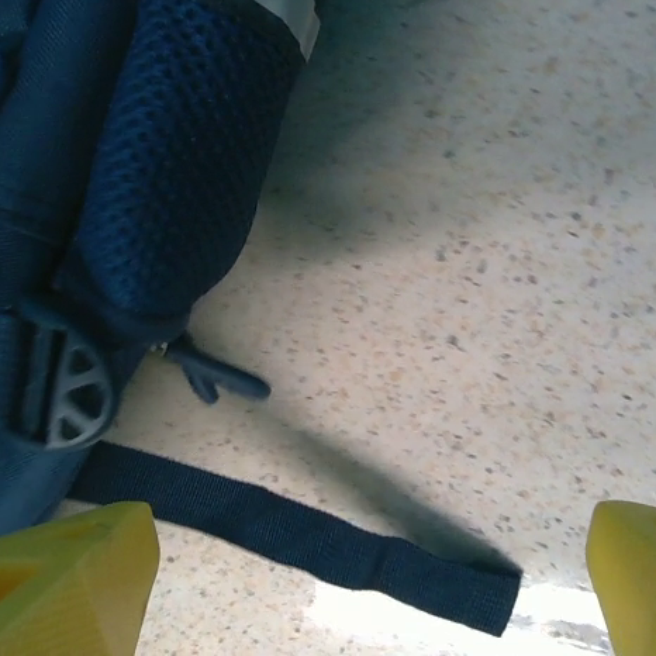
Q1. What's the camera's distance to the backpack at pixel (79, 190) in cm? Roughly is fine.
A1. 12

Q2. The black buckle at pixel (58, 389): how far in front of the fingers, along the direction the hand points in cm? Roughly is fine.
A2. 3

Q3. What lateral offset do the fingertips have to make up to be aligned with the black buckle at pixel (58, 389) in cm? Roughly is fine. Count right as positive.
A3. -7

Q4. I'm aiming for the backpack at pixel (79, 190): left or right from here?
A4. left

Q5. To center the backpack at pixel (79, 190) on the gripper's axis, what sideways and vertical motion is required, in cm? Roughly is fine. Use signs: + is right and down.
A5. (-6, -4)

